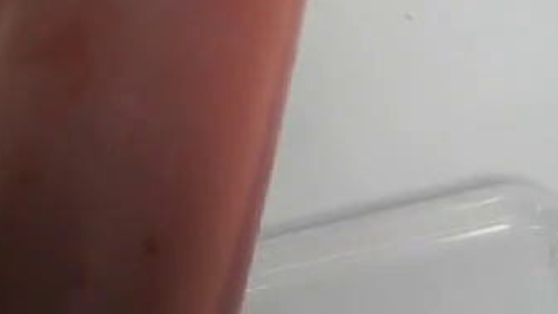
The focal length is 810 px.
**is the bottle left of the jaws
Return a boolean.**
true

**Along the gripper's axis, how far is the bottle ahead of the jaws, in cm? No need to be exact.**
1 cm

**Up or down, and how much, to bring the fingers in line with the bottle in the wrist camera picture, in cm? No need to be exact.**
2 cm up

